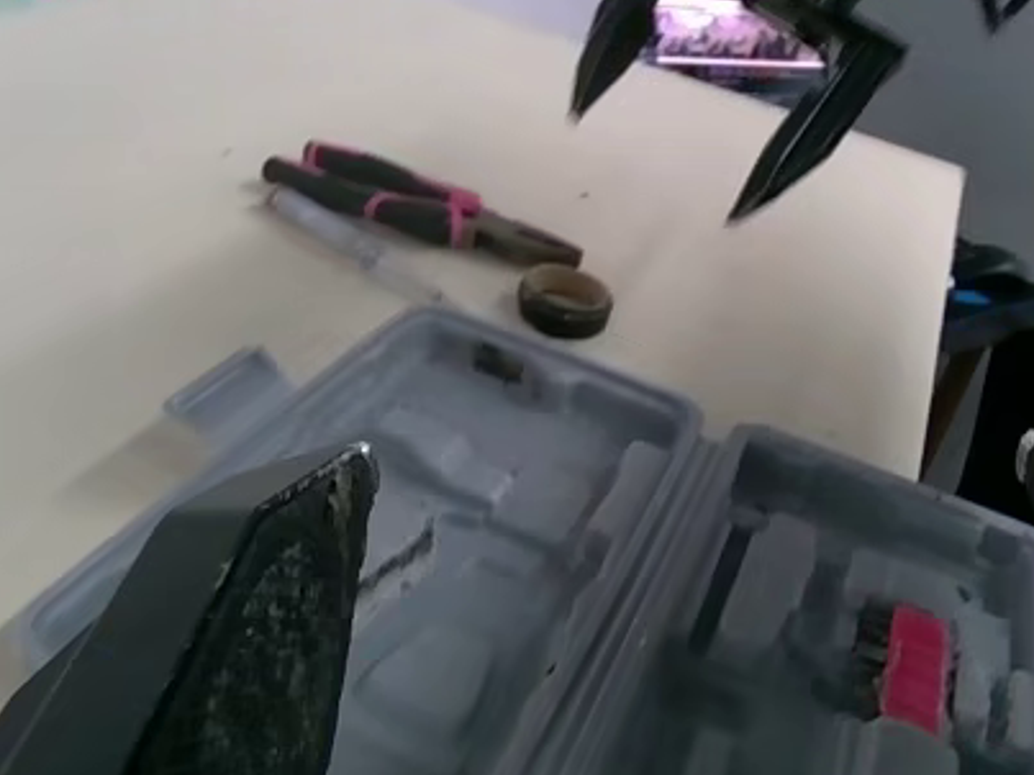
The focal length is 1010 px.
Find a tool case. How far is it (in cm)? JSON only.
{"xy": [647, 640], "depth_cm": 24.9}
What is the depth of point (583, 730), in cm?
22.4
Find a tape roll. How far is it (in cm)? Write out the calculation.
Location: (563, 301)
Opposite edges: (519, 301), (611, 301)
Span in the image = 611 − 519 = 92 px
Physical span ≈ 3.8 cm
Distance from the camera = focal length × physical span / span in the image = 1010 × 3.8 / 92 = 41.7 cm
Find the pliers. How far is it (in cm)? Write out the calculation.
Location: (352, 180)
Opposite edges: (274, 157), (581, 259)
Span in the image = √((581 − 274)² + (259 − 157)²) = 324 px
Physical span ≈ 15.0 cm
Distance from the camera = focal length × physical span / span in the image = 1010 × 15.0 / 324 = 46.8 cm
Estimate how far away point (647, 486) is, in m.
0.307
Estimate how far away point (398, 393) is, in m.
0.328
